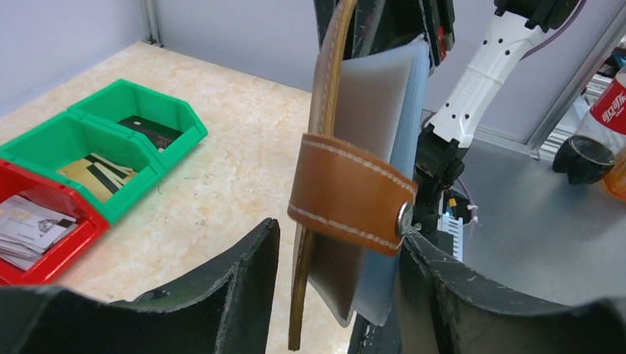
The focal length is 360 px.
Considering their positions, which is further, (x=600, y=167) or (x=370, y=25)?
(x=600, y=167)

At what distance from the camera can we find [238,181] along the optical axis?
64.0cm

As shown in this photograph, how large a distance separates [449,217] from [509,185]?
0.630 ft

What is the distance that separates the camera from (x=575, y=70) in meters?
0.705

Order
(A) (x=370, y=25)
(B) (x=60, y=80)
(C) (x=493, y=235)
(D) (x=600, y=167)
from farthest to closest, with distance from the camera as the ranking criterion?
(B) (x=60, y=80), (D) (x=600, y=167), (C) (x=493, y=235), (A) (x=370, y=25)

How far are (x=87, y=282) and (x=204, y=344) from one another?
50.6 centimetres

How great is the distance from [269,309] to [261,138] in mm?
624

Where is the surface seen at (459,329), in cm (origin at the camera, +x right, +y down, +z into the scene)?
(2.7, 2.8, 6.4)

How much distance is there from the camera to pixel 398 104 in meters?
0.116

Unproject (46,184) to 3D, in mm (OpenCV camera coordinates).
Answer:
(-348, 10, 484)

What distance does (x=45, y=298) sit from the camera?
35 mm

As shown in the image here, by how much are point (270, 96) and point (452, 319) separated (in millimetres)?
813

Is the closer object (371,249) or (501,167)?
(371,249)

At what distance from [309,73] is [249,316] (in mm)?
877

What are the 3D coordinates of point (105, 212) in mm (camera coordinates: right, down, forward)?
(-286, 49, 508)

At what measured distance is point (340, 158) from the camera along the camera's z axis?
4.12 inches

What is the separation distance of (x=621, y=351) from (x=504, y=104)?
890 mm

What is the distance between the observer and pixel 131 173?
1.964 feet

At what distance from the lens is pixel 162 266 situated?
0.506 meters

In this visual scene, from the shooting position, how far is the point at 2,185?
51.7 cm

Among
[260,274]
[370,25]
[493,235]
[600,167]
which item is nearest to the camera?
[260,274]

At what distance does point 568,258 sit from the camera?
602 millimetres

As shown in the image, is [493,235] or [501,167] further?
[501,167]
